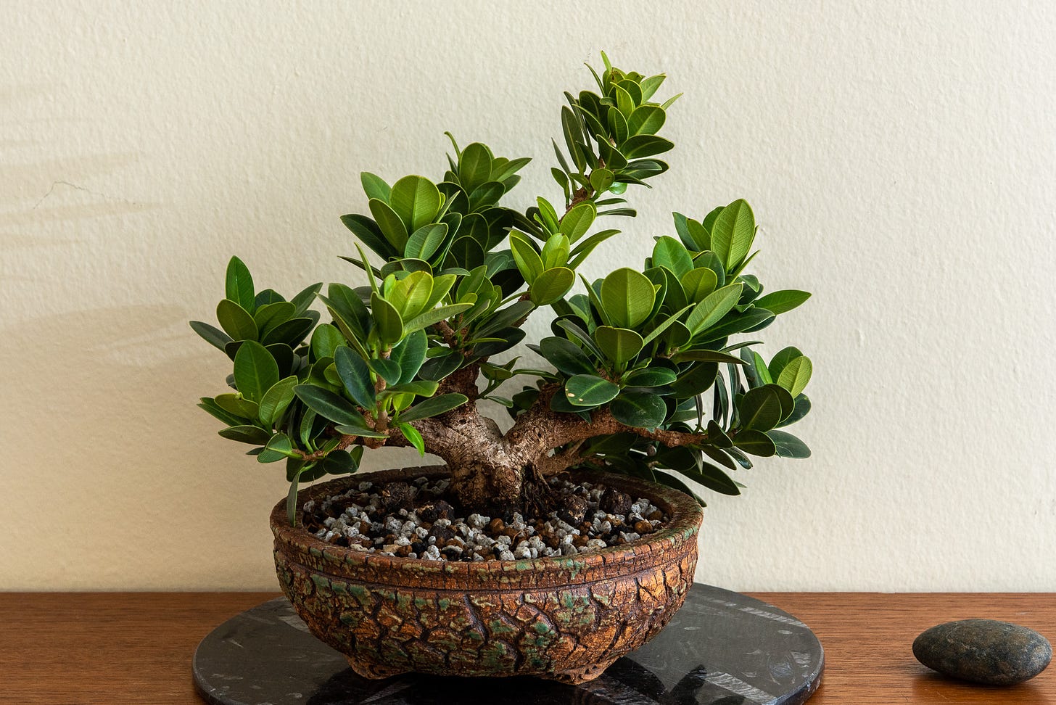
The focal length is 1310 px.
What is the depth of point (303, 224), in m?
0.96
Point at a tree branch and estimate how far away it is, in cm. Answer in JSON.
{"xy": [572, 431], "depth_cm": 81.4}
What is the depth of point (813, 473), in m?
0.98
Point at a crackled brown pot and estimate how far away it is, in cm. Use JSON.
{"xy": [490, 598], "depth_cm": 70.5}
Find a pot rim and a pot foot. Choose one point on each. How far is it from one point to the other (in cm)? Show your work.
Pot rim: pixel (492, 567), depth: about 70.5 cm
Pot foot: pixel (581, 674), depth: about 76.5 cm
Difference across the image: about 8.8 cm
Depth difference = 76.5 - 70.5 = 6.0 cm
Straight-line distance = sqrt(difference across the image^2 + depth difference^2) = sqrt(8.8^2 + 6.0^2) = 10.7 cm
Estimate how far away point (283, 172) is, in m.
0.95
